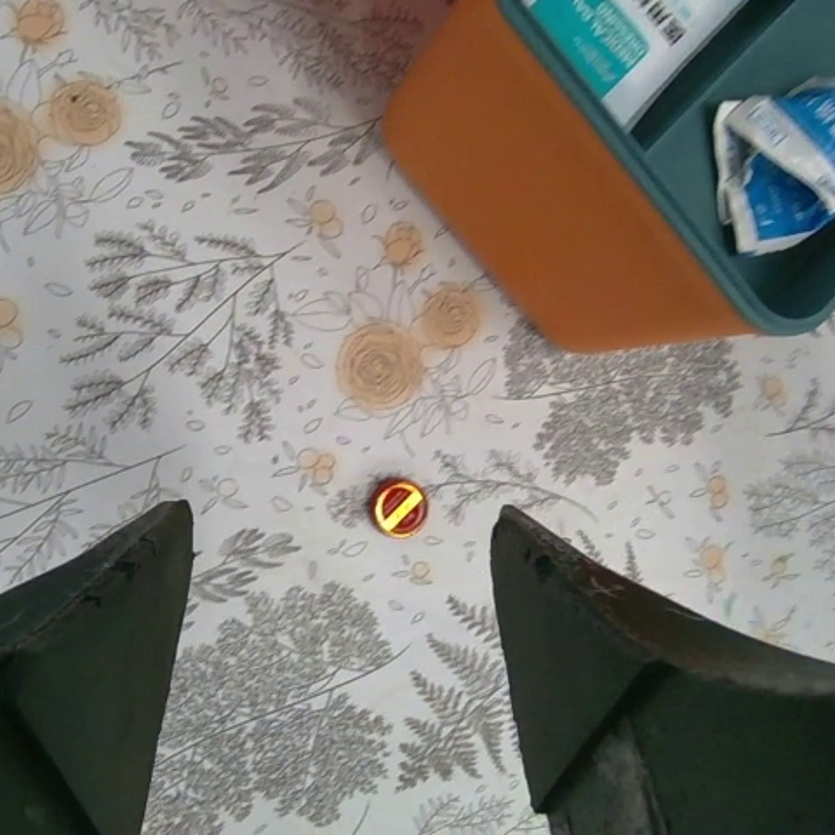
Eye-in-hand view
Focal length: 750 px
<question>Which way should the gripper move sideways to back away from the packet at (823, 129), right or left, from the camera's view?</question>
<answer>Left.</answer>
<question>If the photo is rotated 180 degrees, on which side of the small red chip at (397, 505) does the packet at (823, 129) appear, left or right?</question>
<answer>Left.</answer>
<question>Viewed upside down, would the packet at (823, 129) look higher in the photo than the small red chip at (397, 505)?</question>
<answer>No.</answer>
